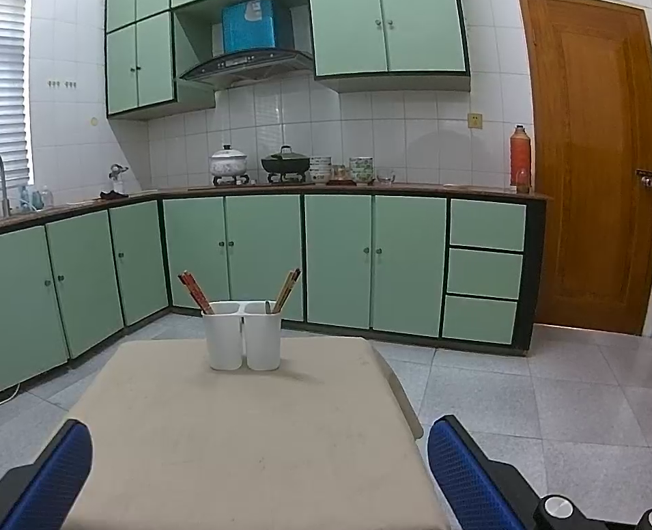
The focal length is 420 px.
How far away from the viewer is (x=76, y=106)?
2265 millimetres

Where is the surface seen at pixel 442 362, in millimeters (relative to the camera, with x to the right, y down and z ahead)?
(566, 449, 1913)

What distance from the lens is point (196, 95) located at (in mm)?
2509

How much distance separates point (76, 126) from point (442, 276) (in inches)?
94.10

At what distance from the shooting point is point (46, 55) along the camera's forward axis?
1.960 metres

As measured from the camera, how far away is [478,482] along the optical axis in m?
0.090

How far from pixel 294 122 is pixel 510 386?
196.8 cm

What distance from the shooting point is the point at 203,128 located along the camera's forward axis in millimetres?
2802

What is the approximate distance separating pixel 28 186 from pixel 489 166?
2684mm

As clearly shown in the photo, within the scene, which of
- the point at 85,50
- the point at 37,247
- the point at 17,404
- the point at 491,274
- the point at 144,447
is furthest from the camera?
the point at 85,50

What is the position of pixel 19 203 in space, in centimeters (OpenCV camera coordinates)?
(-173.4, -40.1, 192.5)

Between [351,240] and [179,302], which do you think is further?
[179,302]

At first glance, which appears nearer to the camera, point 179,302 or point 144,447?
point 144,447

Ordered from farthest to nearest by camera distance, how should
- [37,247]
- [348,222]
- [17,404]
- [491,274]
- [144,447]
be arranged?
[348,222], [491,274], [37,247], [17,404], [144,447]

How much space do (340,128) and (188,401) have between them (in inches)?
84.98

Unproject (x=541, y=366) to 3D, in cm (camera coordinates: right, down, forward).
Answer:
(108.0, 46.5, 183.0)

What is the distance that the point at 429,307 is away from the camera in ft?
6.639

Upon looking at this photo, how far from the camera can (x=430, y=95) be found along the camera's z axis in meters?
2.288

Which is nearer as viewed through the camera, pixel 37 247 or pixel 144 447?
pixel 144 447

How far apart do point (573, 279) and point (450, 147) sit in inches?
42.24

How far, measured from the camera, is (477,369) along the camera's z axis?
1.827 metres

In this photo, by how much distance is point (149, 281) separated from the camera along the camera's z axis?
2362mm

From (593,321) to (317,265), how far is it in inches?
69.86
